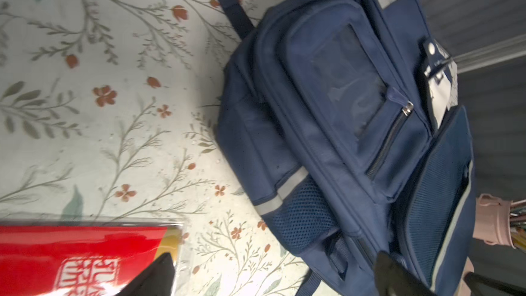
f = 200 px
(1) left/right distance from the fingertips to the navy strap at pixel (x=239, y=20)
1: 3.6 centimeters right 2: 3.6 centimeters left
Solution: 2
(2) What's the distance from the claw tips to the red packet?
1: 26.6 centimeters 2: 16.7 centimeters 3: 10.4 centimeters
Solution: 2
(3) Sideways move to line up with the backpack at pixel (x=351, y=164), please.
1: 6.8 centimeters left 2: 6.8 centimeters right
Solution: 2
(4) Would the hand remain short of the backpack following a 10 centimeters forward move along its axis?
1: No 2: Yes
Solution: 1
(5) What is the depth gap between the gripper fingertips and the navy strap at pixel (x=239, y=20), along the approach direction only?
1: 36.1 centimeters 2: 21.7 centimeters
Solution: 2
